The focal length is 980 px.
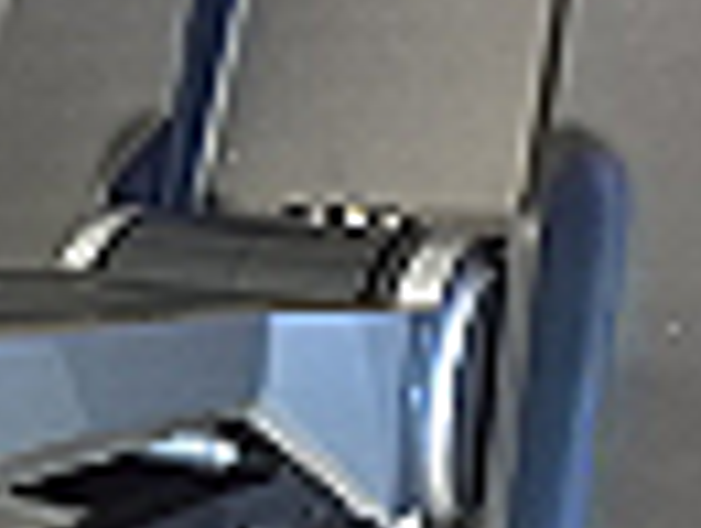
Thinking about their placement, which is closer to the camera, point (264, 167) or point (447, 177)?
point (447, 177)

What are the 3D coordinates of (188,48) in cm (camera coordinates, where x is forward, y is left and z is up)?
(50.7, 8.4, 11.1)

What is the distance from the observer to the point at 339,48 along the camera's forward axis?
0.507 metres

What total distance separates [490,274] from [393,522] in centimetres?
9.7

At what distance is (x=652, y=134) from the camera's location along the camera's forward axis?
1.295 ft

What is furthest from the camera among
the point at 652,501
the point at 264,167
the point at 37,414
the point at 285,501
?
the point at 264,167

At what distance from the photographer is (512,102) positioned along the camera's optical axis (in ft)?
1.506

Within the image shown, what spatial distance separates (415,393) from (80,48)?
0.986 ft

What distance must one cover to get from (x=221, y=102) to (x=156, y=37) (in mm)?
47

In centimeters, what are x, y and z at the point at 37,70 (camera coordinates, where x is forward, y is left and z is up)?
(53.8, 17.2, 10.7)

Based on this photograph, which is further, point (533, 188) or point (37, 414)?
point (533, 188)

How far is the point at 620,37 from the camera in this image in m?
0.405

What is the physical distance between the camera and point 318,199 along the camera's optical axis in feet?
1.636

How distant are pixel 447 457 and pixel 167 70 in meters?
0.266

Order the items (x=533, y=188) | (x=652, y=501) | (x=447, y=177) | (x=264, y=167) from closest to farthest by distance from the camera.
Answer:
(x=652, y=501)
(x=533, y=188)
(x=447, y=177)
(x=264, y=167)

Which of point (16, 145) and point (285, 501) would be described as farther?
point (16, 145)

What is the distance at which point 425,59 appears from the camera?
486 millimetres

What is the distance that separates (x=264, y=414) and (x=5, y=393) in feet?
0.348

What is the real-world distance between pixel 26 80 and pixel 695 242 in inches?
14.26

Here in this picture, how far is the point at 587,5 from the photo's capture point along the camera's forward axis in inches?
16.22

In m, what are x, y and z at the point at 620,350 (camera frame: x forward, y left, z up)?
(0.387, -0.106, -0.034)

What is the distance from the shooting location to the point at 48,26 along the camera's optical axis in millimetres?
539

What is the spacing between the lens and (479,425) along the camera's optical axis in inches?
14.34
